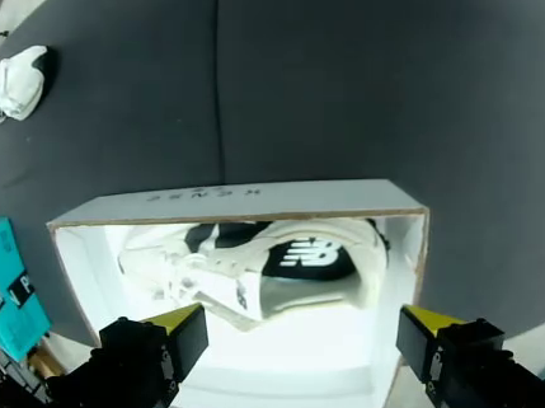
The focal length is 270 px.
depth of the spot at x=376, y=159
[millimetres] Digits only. 259
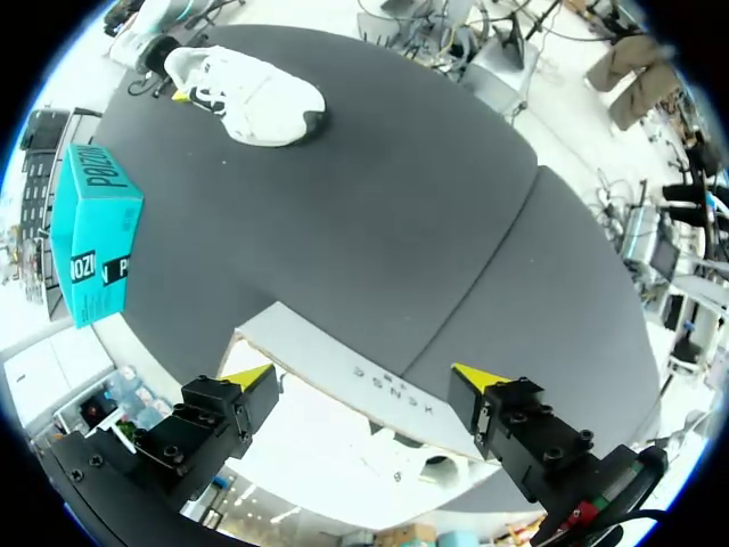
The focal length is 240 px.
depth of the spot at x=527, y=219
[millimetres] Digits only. 256
